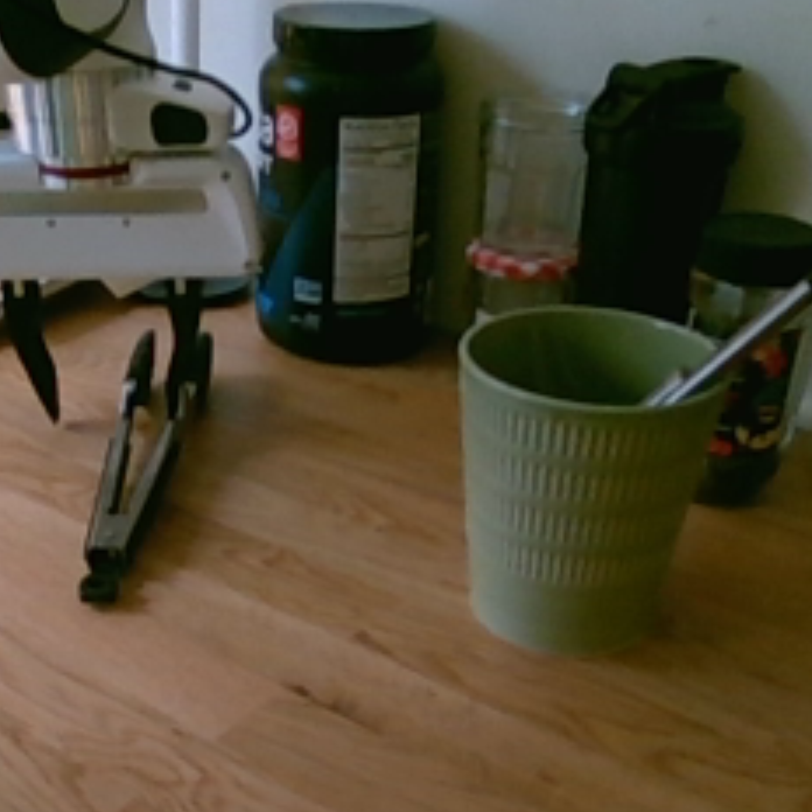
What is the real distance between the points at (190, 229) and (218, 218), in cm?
1.8
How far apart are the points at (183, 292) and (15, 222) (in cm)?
10.7
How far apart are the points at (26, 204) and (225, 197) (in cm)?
11.8
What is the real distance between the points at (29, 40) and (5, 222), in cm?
17.1
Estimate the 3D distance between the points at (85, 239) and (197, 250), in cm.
6.7
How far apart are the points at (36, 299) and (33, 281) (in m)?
0.013
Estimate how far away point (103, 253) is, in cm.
81.2
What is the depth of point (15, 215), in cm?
80.4
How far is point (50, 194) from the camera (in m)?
0.799
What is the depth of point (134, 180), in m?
0.788
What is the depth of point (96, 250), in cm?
81.1
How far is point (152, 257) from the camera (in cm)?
81.1
